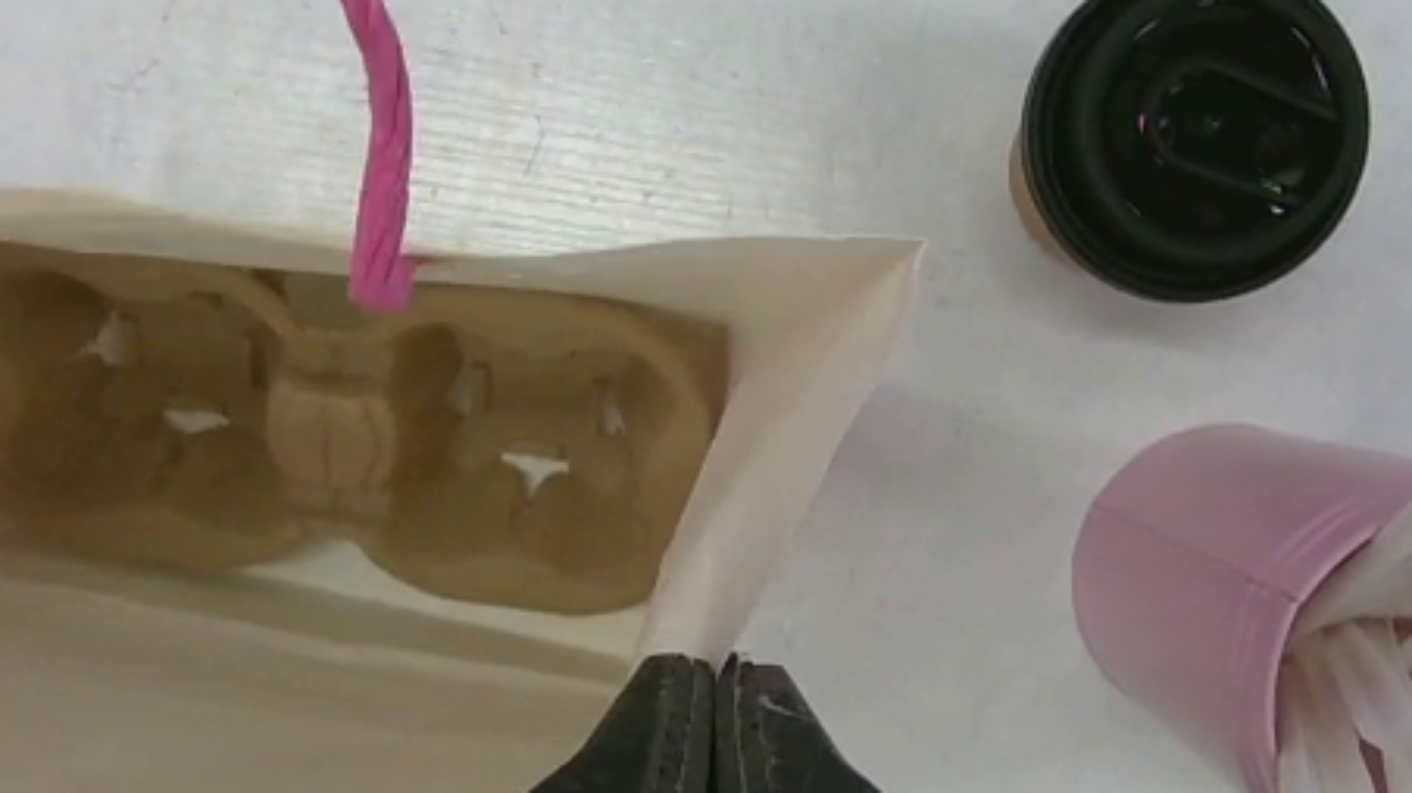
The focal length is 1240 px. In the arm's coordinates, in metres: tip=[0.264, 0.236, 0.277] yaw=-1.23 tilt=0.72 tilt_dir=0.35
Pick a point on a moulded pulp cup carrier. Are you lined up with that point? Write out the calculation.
Moulded pulp cup carrier: pixel (329, 423)
Where the gripper would land if it went straight down: (708, 422)
Gap right in the picture ≈ -0.111 m
Gap up in the picture ≈ -0.001 m
Picture right, in the arm's axes = (cos(yaw), sin(yaw)) = (cos(-1.23), sin(-1.23)) = (0.334, -0.942)
Picture up, in the arm's axes = (-sin(yaw), cos(yaw)) = (0.942, 0.334)
Move = gap right × picture right + gap up × picture up = -0.111 × (0.334, -0.942) + (-0.001) × (0.942, 0.334) = (-0.038, 0.104) m
Goal = tip + move = (0.264, 0.236) + (-0.038, 0.104) = (0.226, 0.340) m
Distance to move = √((-0.038)² + 0.104²) = 0.111 m
Lined up (within 0.02 m)? 0.111 ≥ 0.02, so no
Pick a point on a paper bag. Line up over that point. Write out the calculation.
Paper bag: pixel (192, 682)
Where the gripper would land if it went straight down: (708, 422)
Gap right in the picture ≈ -0.149 m
Gap up in the picture ≈ -0.074 m
Picture right, in the arm's axes = (cos(yaw), sin(yaw)) = (cos(-1.23), sin(-1.23)) = (0.334, -0.942)
Picture up, in the arm's axes = (-sin(yaw), cos(yaw)) = (0.942, 0.334)
Move = gap right × picture right + gap up × picture up = -0.149 × (0.334, -0.942) + (-0.074) × (0.942, 0.334) = (-0.119, 0.116) m
Goal = tip + move = (0.264, 0.236) + (-0.119, 0.116) = (0.145, 0.352) m
Distance to move = √((-0.119)² + 0.116²) = 0.166 m
Already lined up (within 0.02 m)? 0.166 ≥ 0.02, so no
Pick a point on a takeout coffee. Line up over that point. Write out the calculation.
Takeout coffee: pixel (1188, 123)
Where the gripper would land if it went straight down: (708, 422)
Gap right in the picture ≈ 0.121 m
Gap up in the picture ≈ 0.080 m
Picture right, in the arm's axes = (cos(yaw), sin(yaw)) = (cos(-1.23), sin(-1.23)) = (0.334, -0.942)
Picture up, in the arm's axes = (-sin(yaw), cos(yaw)) = (0.942, 0.334)
Move = gap right × picture right + gap up × picture up = 0.121 × (0.334, -0.942) + 0.080 × (0.942, 0.334) = (0.116, -0.087) m
Goal = tip + move = (0.264, 0.236) + (0.116, -0.087) = (0.380, 0.149) m
Distance to move = √(0.116² + (-0.087)²) = 0.145 m
Already lined up (within 0.02 m)? 0.145 ≥ 0.02, so no
